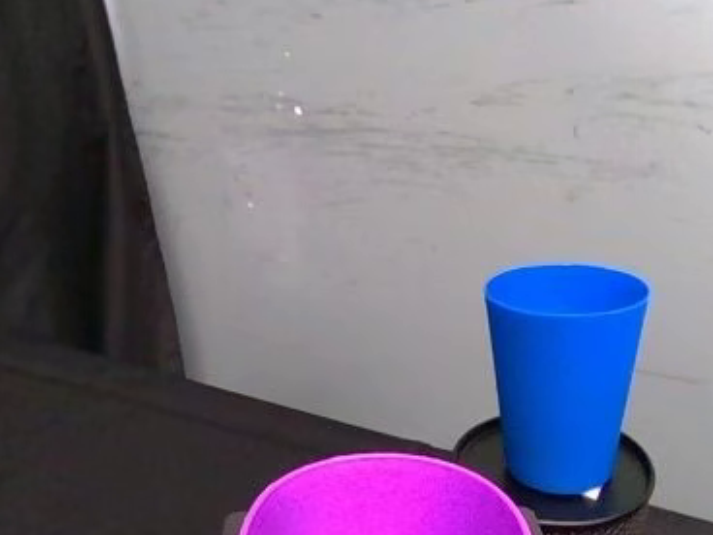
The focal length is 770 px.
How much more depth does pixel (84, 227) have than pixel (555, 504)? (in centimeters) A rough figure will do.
64 centimeters

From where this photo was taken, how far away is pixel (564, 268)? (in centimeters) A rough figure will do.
33 centimeters

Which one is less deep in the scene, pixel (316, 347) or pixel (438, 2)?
Pixel (438, 2)

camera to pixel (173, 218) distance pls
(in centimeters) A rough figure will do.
101 centimeters

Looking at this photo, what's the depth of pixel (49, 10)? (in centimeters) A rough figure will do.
86 centimeters

